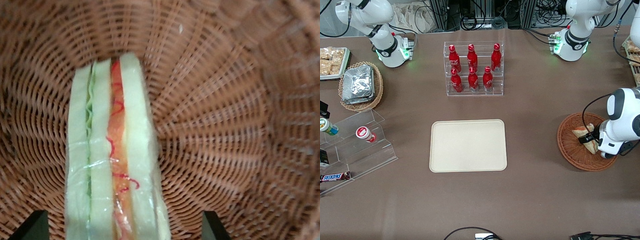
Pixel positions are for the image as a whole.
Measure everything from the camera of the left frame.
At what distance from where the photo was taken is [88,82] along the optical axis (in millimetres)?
174

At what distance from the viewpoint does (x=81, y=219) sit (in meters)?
0.134

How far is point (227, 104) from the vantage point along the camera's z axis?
0.202 m

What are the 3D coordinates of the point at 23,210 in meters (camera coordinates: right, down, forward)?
(-0.124, 0.082, 0.227)

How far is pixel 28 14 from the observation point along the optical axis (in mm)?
179

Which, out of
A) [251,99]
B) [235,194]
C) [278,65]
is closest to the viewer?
[278,65]

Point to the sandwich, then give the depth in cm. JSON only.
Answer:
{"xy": [115, 188], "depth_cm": 13.8}

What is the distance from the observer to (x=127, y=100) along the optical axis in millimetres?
160

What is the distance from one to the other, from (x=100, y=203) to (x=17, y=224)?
135 millimetres

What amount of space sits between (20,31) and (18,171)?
0.121m

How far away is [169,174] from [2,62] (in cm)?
15.9

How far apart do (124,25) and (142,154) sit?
0.098 meters

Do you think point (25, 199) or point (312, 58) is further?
point (25, 199)

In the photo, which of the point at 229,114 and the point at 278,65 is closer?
the point at 278,65

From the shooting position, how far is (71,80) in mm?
203

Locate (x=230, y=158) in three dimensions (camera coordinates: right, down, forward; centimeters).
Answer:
(5.8, 3.2, 21.7)

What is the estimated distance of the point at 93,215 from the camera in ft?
0.438

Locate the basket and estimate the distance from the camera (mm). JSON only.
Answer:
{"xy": [252, 135], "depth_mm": 209}

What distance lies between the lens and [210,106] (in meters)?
0.204
